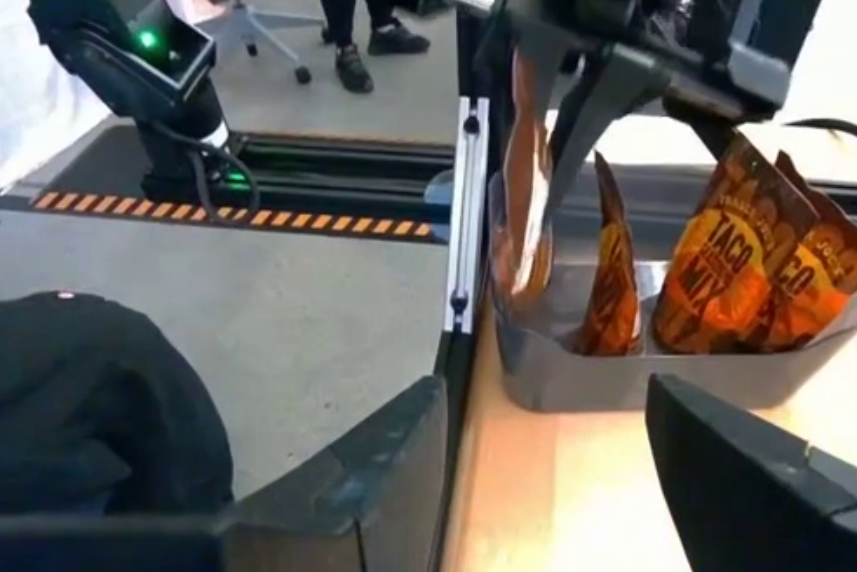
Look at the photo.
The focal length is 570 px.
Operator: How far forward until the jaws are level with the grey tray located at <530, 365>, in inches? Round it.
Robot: about 7in
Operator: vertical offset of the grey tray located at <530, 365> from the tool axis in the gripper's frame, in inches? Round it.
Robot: down 3in
